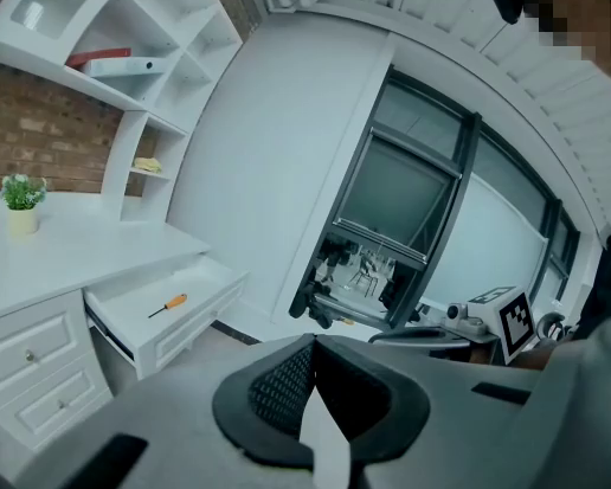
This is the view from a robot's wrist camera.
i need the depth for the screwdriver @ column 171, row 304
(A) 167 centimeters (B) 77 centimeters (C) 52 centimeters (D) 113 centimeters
(C) 52 centimeters
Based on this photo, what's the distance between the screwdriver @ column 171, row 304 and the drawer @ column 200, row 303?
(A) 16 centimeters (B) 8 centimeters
(A) 16 centimeters
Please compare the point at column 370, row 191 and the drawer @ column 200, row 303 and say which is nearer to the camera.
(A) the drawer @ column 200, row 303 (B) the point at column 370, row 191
(A) the drawer @ column 200, row 303
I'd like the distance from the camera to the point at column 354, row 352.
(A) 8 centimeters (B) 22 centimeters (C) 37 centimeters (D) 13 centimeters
(A) 8 centimeters
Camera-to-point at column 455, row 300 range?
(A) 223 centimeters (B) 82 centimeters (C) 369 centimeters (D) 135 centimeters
(D) 135 centimeters
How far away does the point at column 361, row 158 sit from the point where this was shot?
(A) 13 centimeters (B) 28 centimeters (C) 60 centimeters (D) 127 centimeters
(D) 127 centimeters
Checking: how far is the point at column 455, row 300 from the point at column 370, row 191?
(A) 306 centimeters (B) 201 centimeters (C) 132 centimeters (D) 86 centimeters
(C) 132 centimeters
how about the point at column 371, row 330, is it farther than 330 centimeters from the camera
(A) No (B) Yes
(A) No
